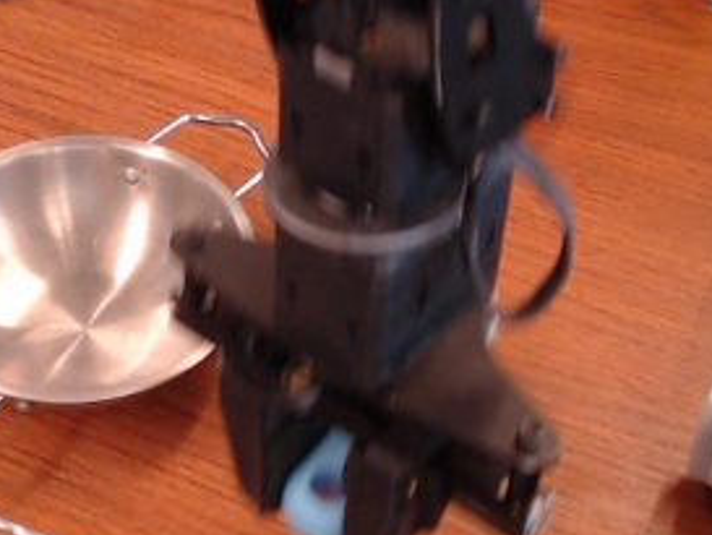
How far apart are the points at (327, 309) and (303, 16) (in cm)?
6.5
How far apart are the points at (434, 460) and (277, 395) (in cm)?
4.1
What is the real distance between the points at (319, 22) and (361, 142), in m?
0.024
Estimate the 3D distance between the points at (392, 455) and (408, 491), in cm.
0.8
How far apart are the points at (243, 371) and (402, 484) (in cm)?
4.5
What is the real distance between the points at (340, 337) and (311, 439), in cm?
6.7
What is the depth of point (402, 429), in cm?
34.3
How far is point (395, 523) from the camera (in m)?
0.347
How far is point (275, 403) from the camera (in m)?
0.360
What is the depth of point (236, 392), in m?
0.363
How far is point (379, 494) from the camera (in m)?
0.345
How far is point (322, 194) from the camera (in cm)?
30.9
